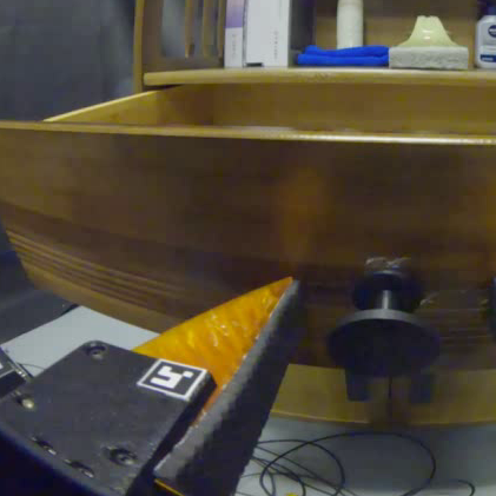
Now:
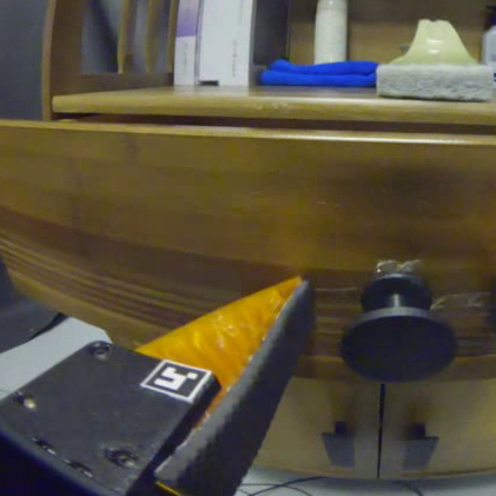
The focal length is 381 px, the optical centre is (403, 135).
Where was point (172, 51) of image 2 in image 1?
[222, 39]
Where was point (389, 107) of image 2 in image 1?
[395, 73]
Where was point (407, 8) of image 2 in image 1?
[412, 2]
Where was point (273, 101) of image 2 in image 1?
[320, 71]
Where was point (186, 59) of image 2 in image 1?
[235, 46]
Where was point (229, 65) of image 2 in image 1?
[271, 50]
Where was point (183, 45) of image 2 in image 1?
[232, 34]
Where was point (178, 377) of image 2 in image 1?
on the gripper
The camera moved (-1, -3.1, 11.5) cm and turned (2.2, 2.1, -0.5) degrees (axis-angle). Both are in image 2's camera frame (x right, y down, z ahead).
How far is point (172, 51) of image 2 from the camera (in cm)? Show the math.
In image 1: (222, 39)
Lens distortion: too large to triangulate
Depth ≈ 37.6 cm
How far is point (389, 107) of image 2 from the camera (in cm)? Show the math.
In image 1: (395, 73)
Lens distortion: too large to triangulate
Depth ≈ 20.0 cm
